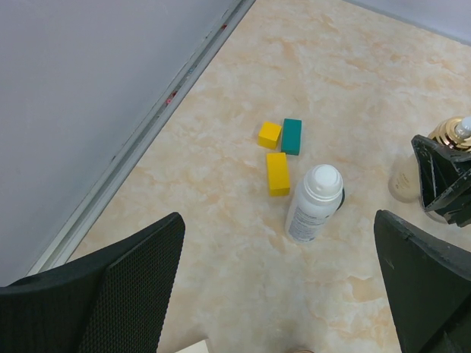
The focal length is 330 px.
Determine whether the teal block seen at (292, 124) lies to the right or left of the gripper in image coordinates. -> Right.
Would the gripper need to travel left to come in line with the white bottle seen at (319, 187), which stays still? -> Nope.
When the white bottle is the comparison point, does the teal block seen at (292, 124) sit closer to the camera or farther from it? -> Farther.
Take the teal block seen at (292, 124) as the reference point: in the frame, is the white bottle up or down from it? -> Down.
